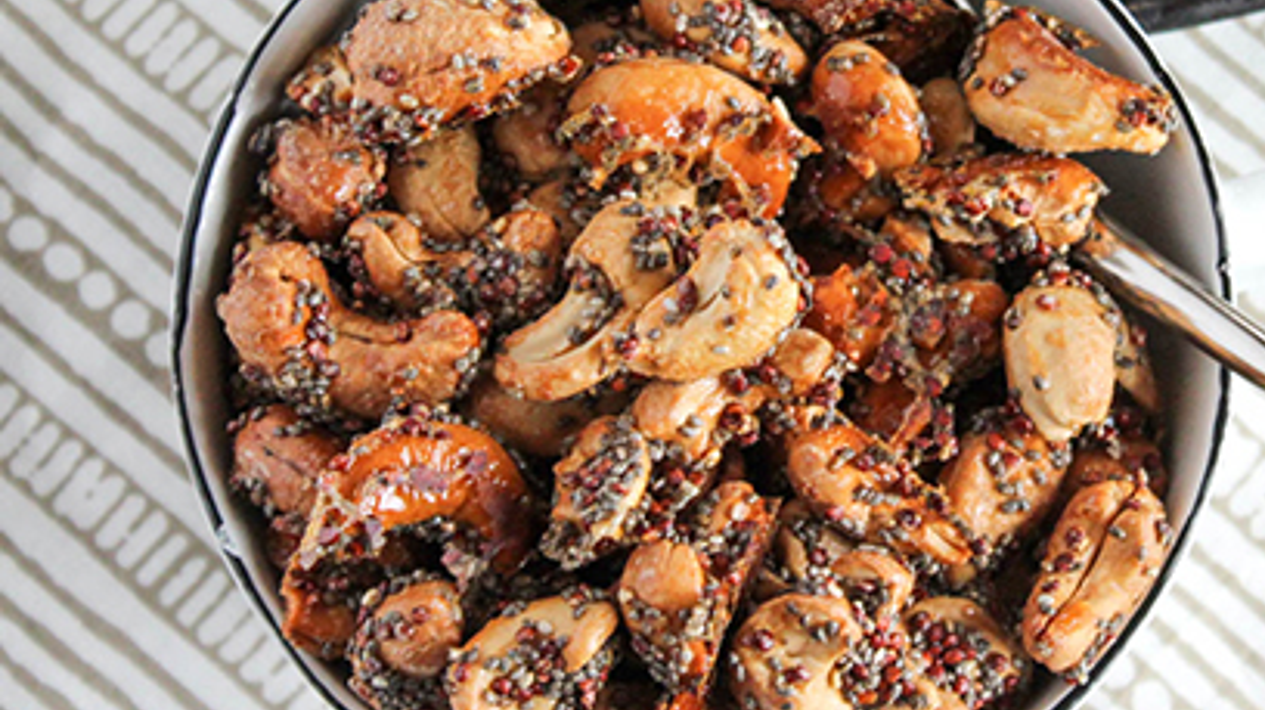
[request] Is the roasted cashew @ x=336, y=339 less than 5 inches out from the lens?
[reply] no
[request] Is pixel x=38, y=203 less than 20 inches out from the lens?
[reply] yes
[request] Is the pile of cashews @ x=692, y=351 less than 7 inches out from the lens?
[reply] no
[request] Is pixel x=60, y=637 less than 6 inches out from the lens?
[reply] no
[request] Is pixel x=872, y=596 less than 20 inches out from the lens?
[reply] yes
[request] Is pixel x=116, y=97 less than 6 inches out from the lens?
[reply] no
